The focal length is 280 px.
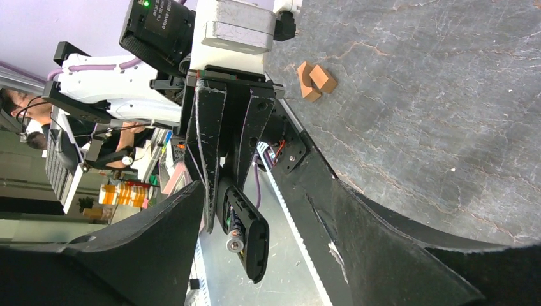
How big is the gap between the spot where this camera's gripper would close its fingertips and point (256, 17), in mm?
100

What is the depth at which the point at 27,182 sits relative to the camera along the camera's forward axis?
14.279 feet

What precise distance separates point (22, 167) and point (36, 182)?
0.301 metres

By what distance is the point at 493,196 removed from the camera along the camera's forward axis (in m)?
0.276

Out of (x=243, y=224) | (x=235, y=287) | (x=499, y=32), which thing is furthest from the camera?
(x=235, y=287)

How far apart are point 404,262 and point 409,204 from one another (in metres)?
0.307

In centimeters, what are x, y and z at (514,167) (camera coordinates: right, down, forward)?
(24.0, 1.4, 26.7)

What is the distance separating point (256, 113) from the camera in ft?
0.717

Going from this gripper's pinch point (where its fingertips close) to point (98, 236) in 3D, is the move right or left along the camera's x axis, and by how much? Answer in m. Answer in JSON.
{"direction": "left", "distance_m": 0.046}

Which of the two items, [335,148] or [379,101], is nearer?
[379,101]

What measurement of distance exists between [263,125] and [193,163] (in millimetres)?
75

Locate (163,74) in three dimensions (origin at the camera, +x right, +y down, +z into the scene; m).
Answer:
(-0.128, -0.095, 0.332)

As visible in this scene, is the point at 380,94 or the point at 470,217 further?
the point at 380,94

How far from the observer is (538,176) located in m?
0.253

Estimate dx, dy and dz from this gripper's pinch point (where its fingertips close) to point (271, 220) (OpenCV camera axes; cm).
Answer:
(0.6, 11.5, 39.6)

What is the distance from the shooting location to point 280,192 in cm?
54.1

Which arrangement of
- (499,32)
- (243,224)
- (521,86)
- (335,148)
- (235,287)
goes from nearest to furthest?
(243,224), (521,86), (499,32), (335,148), (235,287)

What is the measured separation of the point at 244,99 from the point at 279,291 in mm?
393

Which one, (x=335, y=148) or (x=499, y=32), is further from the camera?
(x=335, y=148)

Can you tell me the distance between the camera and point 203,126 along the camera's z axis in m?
0.213

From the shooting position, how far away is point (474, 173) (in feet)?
0.961

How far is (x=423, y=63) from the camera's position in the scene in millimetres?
365

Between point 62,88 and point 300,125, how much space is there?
15.42 inches

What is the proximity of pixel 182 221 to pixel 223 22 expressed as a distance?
11.4 cm

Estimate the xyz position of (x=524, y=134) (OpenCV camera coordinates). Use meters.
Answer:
(0.249, -0.019, 0.267)

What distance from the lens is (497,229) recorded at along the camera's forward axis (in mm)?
268

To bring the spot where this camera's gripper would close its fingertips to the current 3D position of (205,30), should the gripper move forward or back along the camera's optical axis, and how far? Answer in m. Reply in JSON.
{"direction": "forward", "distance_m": 0.021}
